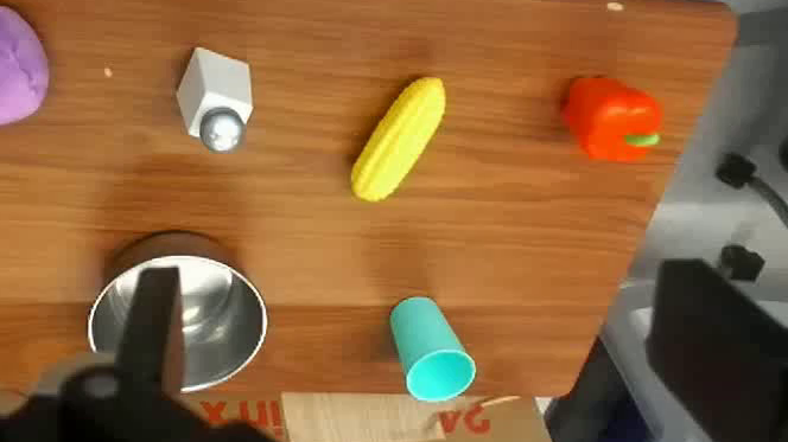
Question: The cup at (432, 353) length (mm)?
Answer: 79

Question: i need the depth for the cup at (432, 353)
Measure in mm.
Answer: 621

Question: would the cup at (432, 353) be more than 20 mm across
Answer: yes

